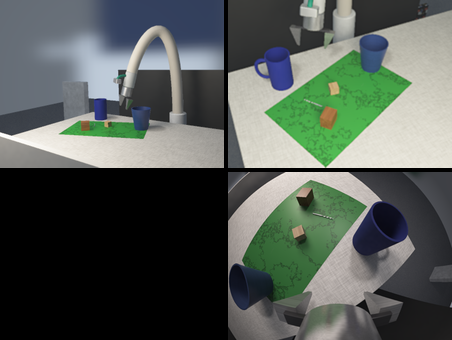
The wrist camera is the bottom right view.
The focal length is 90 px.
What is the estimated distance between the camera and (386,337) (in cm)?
24.1

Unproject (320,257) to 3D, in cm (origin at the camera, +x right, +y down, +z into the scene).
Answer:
(-4.2, 0.3, 19.4)

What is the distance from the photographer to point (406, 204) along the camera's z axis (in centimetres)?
139.3

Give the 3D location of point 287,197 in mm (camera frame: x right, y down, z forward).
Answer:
(-177, -197, 214)

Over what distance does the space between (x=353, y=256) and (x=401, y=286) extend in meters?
1.336

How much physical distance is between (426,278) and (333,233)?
206.0 centimetres

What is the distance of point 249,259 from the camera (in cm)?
17.1

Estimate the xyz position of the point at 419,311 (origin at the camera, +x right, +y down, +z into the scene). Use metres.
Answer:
(0.372, 0.261, 0.237)

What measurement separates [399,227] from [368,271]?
4.64 inches

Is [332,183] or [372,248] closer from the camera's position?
[372,248]

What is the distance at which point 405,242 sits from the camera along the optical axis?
225 millimetres

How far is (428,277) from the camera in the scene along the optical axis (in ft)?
3.789

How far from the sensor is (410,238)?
1228 mm

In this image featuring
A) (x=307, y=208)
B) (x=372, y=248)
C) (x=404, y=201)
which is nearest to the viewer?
(x=372, y=248)

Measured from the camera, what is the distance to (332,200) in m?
0.223

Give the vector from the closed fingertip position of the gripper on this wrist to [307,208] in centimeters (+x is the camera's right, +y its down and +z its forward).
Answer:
(-8.8, -18.7, 8.9)

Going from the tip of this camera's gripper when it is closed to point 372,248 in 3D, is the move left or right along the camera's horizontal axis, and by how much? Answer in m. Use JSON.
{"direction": "right", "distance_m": 0.059}

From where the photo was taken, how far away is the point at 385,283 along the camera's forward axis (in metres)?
1.053

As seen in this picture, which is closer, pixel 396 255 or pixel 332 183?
pixel 396 255

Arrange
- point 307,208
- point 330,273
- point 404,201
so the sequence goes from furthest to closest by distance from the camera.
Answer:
1. point 404,201
2. point 307,208
3. point 330,273

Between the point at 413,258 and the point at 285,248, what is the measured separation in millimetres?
1702

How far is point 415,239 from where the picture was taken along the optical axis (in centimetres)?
124.3

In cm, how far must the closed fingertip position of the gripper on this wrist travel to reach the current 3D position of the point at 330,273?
7.3

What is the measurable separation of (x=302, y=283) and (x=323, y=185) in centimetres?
30.3

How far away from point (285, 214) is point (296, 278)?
0.184 meters
